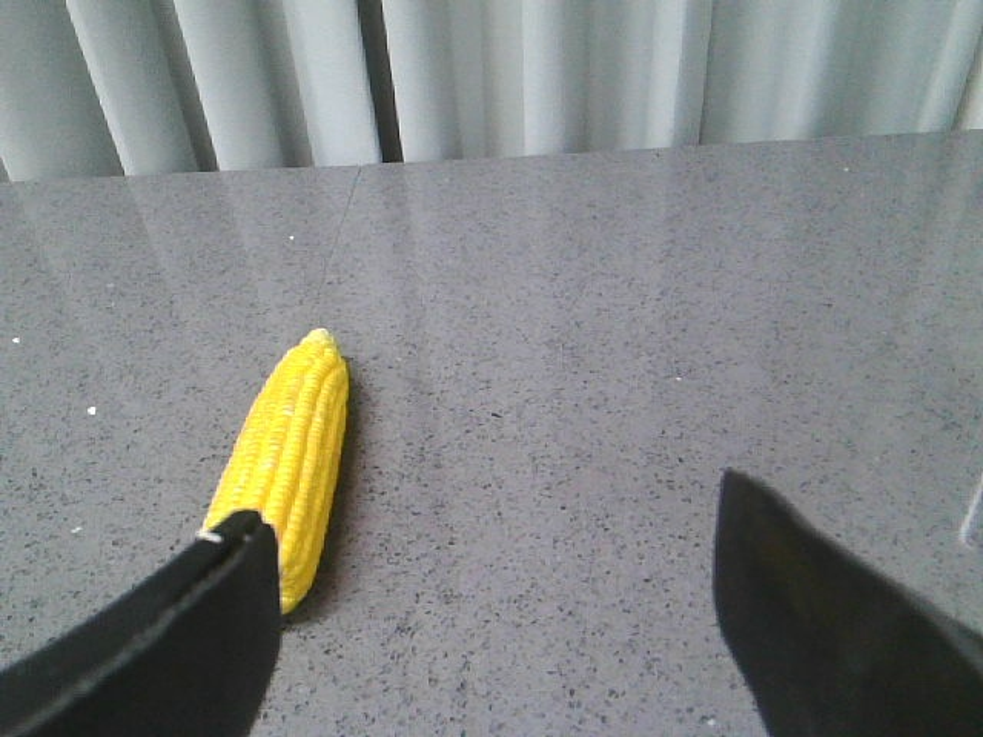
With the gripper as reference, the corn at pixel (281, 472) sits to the left.
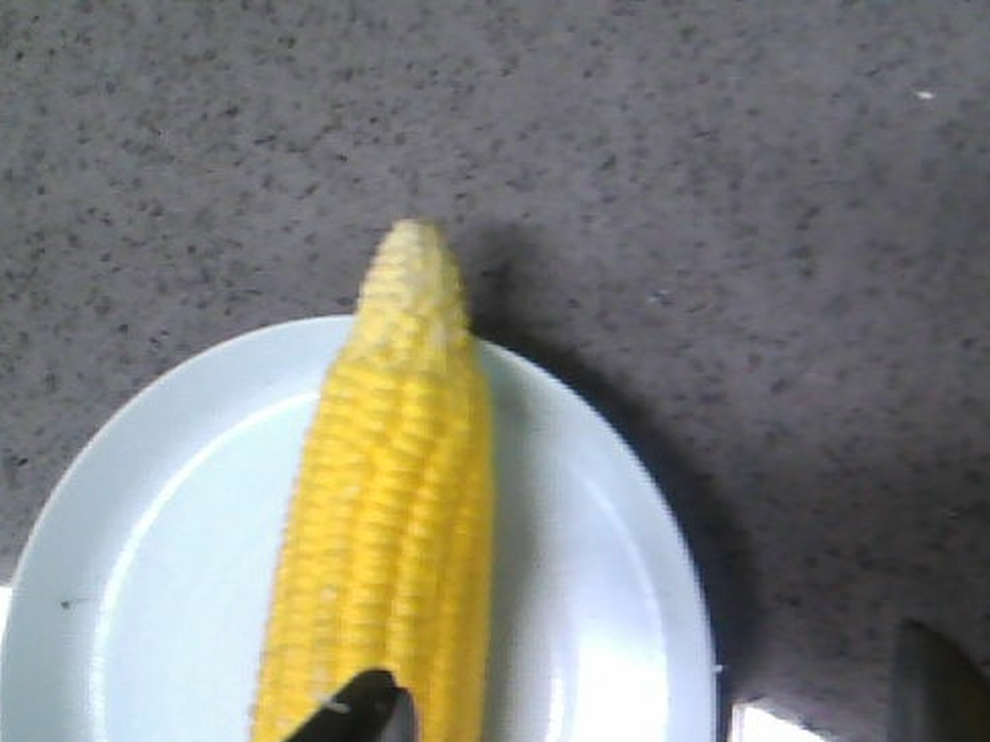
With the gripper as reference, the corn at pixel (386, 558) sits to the left.
